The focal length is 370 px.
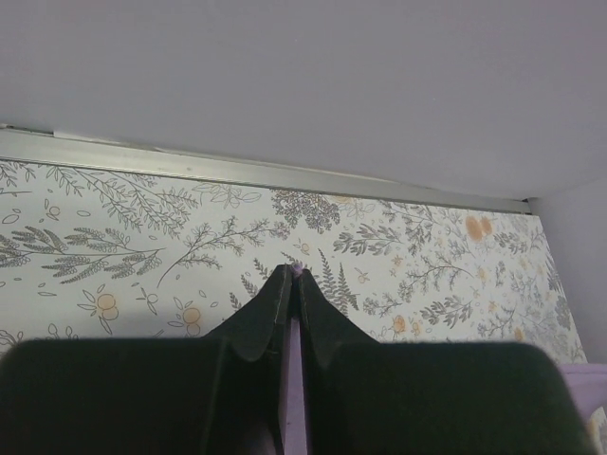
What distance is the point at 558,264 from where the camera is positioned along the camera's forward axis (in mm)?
702

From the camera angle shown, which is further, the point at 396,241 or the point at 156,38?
the point at 396,241

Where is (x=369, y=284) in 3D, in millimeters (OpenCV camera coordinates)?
(75, 55, 382)

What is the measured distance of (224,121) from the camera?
293 mm

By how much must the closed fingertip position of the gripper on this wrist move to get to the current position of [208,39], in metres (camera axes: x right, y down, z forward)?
(-0.049, -0.127, 0.061)

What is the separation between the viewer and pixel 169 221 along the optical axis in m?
0.280

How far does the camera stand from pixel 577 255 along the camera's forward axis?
0.679 metres

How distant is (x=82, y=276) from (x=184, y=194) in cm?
9.5

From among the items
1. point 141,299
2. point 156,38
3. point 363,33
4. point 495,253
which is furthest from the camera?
point 495,253

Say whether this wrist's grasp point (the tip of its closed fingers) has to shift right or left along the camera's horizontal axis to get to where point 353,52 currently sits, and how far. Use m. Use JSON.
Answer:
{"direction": "right", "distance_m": 0.039}

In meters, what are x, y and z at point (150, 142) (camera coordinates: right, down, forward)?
(-0.120, -0.073, 0.305)

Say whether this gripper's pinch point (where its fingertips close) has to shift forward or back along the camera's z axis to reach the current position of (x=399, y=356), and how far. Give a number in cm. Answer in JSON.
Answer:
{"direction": "back", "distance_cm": 11.7}

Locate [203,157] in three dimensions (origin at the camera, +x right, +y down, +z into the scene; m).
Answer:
(-0.084, -0.066, 0.338)

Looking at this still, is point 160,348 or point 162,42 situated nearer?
point 160,348

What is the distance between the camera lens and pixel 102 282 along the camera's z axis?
241 millimetres

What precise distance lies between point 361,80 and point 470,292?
0.340m

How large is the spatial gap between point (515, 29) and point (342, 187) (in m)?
0.209

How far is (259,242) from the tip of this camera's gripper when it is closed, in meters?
0.174

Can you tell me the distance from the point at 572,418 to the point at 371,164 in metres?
0.409

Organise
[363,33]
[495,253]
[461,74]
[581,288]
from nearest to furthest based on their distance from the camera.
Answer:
1. [363,33]
2. [461,74]
3. [495,253]
4. [581,288]

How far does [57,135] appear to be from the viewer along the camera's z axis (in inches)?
10.53

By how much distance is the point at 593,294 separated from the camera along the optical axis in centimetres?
65.8

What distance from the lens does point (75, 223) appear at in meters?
0.242

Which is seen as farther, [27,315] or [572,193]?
[572,193]

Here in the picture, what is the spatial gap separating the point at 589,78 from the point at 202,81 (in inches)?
12.86

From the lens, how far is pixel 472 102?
32.7 centimetres

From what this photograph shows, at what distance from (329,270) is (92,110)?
23.4cm
